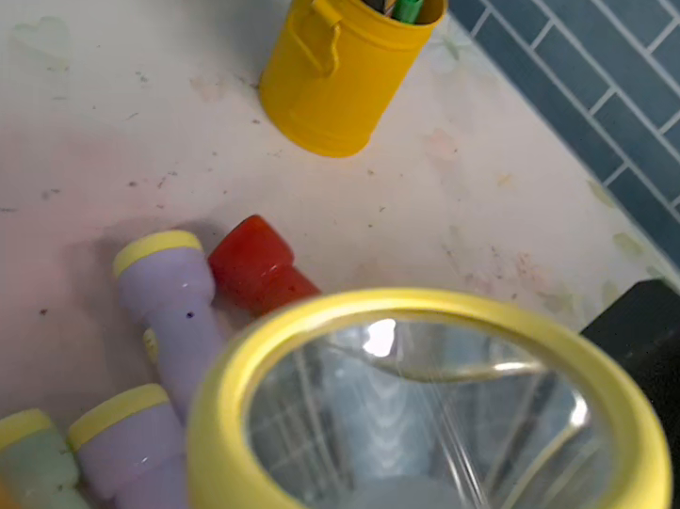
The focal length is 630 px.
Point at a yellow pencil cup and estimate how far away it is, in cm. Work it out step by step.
Position in the image: (340, 61)
Edge pixels: (290, 7), (405, 75)
Span in the image = √((405 - 290)² + (75 - 7)²) = 134 px
True span ≈ 8.3 cm
Depth = focal length × true span / span in the image = 630 × 8.3 / 134 = 39.0 cm
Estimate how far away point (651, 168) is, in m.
0.65
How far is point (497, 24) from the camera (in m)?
0.69
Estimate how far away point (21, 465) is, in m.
0.24
